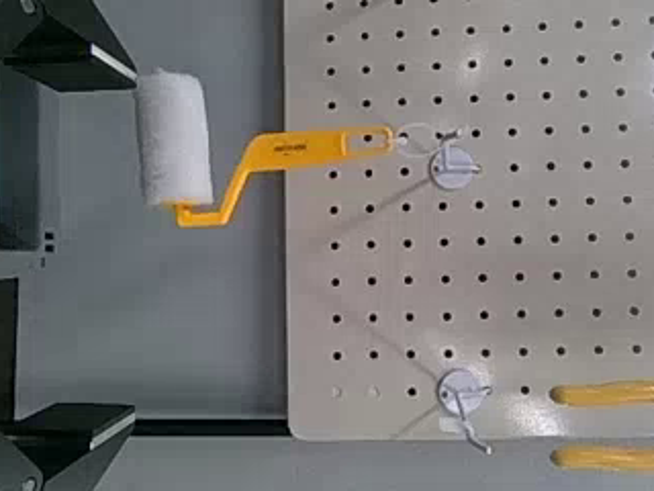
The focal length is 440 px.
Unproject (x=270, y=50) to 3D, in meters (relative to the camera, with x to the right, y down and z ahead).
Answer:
(-0.051, -0.179, 0.408)

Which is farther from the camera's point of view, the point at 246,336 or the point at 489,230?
the point at 246,336

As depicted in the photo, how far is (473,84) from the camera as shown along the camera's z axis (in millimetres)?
353

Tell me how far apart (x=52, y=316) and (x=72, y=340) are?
3.0 centimetres

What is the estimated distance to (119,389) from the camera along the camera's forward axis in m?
0.403

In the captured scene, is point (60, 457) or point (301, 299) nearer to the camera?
point (60, 457)

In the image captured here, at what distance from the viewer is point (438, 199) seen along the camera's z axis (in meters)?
0.350

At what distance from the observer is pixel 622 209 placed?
13.12 inches

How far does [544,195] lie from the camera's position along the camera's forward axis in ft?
1.117

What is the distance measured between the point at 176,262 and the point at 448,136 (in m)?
0.260

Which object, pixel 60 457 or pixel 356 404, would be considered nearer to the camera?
pixel 60 457

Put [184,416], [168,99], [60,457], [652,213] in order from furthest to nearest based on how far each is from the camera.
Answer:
[184,416]
[652,213]
[168,99]
[60,457]

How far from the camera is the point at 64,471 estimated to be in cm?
10.3

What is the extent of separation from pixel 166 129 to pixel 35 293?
0.849 feet

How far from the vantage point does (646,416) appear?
0.321 metres

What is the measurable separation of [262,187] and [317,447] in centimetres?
23.4

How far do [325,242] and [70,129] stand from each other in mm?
270

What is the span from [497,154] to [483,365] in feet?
0.548

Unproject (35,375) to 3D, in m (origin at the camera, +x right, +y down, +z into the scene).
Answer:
(-0.265, 0.119, 0.414)

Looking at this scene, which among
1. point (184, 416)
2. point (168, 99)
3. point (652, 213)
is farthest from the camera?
point (184, 416)

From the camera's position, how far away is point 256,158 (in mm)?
283

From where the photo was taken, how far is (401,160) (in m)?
0.355

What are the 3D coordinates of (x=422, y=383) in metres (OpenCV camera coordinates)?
(0.074, 0.108, 0.341)
